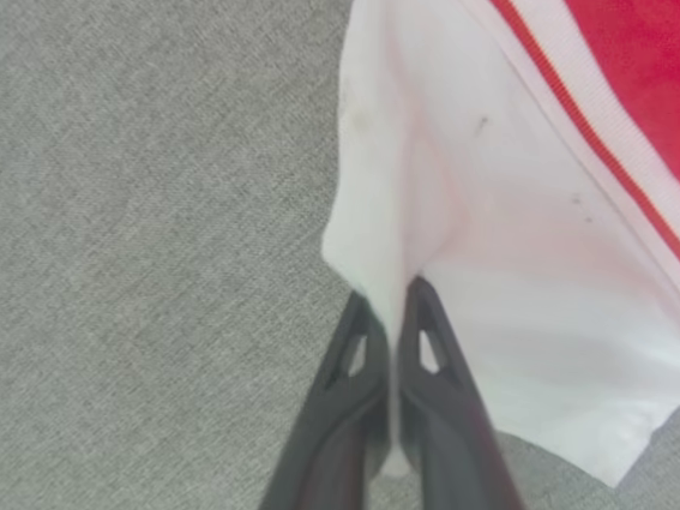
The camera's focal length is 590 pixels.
The camera sees pixel (232, 231) at a depth of 17.7 cm.
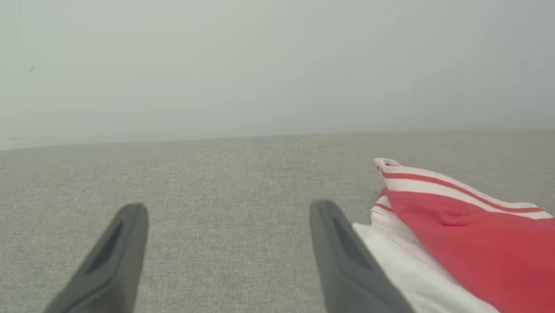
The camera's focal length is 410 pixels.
The camera sees pixel (25, 253) at a depth of 27.0 cm.
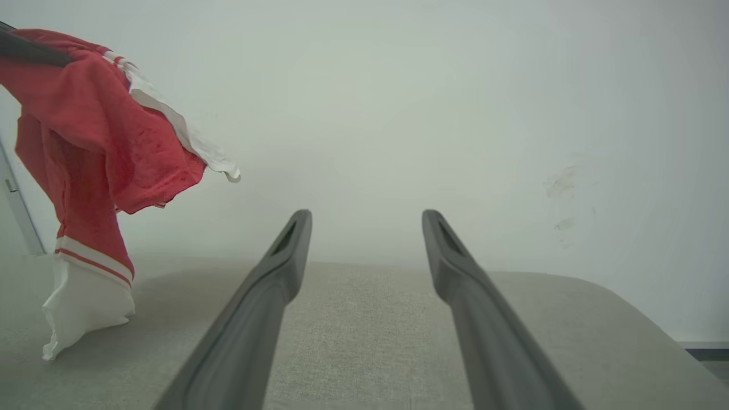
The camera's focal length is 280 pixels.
The camera sees pixel (90, 175) at a depth of 25.6 cm.
